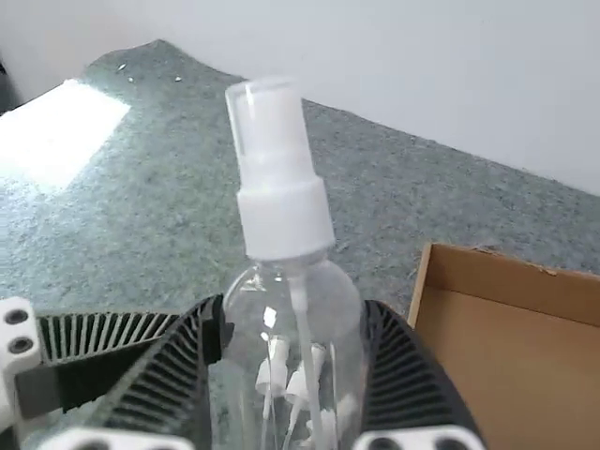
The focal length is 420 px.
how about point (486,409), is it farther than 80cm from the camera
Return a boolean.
false
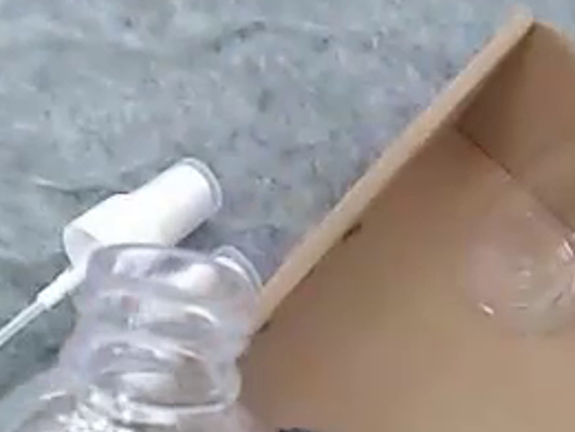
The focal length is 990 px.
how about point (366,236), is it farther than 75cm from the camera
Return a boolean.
false
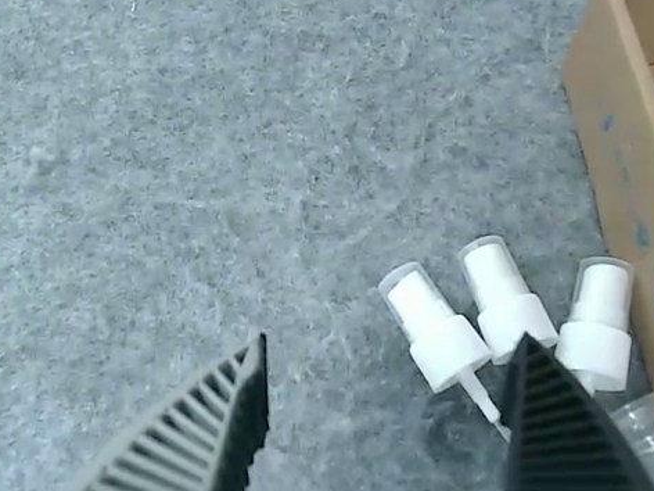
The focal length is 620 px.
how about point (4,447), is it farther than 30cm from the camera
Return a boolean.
false
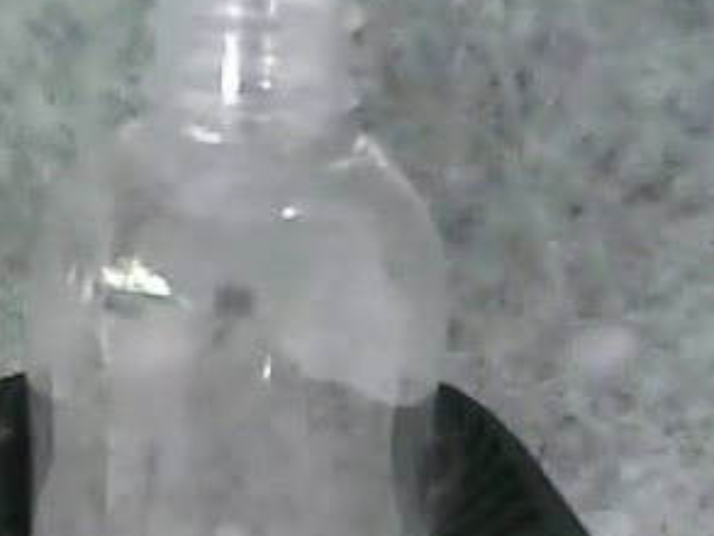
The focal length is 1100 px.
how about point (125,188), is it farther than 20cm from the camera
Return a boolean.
false
